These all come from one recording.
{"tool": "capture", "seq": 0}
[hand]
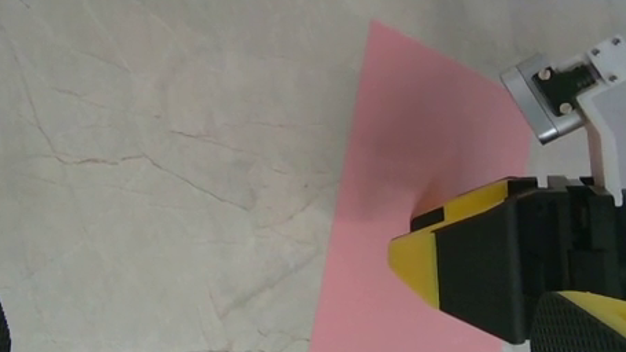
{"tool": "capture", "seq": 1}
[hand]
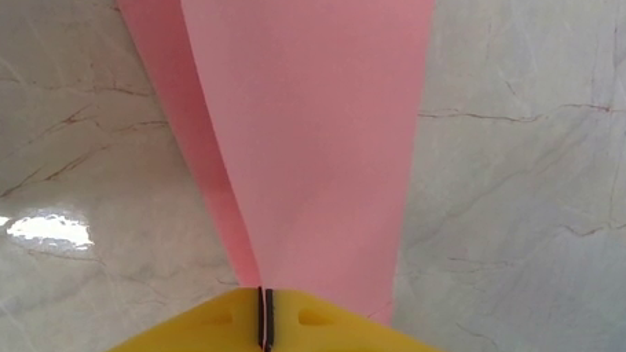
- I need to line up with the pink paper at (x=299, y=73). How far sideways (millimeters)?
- right by 7 millimetres
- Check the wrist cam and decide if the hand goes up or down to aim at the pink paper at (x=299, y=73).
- up
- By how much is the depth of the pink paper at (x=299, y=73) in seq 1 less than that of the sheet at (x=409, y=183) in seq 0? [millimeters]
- 210 millimetres
